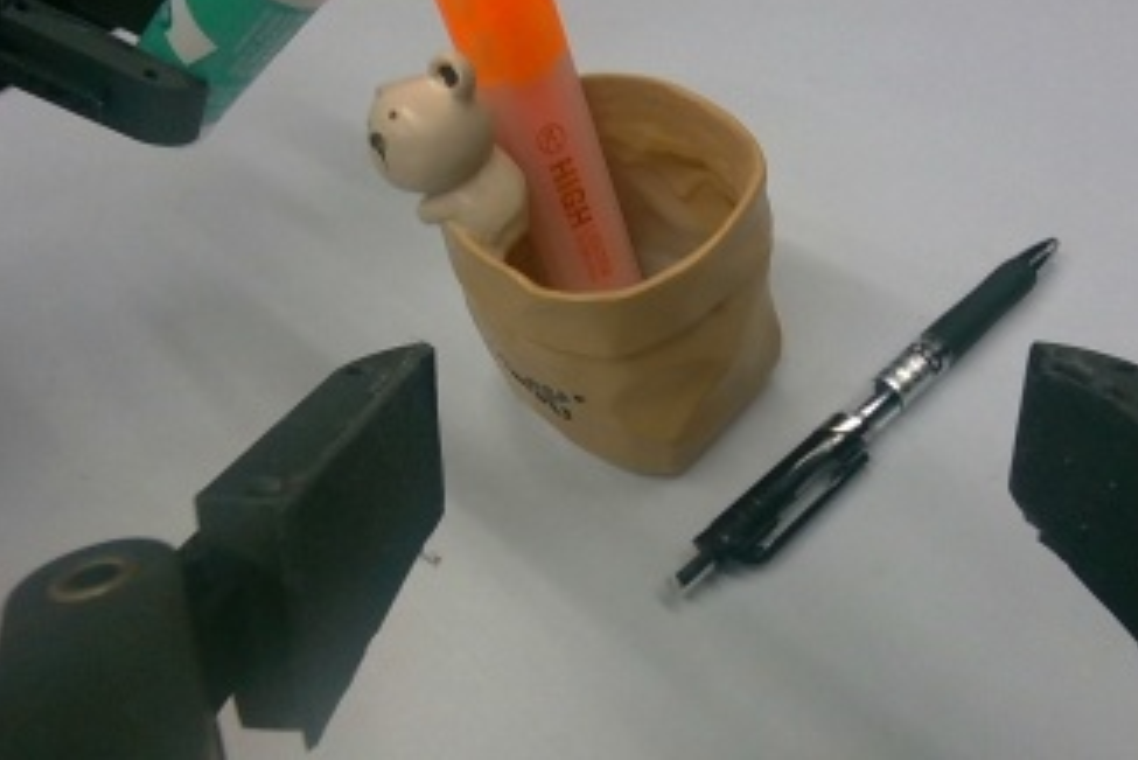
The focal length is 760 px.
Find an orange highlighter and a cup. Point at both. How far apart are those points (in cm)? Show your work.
Orange highlighter: pixel (530, 96), depth ~ 17.0 cm
Cup: pixel (632, 341), depth ~ 15.5 cm
Difference across the image ~ 6.0 cm
Depth difference = 17.0 - 15.5 = 1.5 cm
Distance = sqrt(difference across the image**2 + depth difference**2) = sqrt(6.0**2 + 1.5**2) = 6.2 cm
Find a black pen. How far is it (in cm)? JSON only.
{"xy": [870, 418], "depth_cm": 19.6}
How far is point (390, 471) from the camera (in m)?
0.081
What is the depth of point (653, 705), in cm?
17.0
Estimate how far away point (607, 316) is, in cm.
14.9
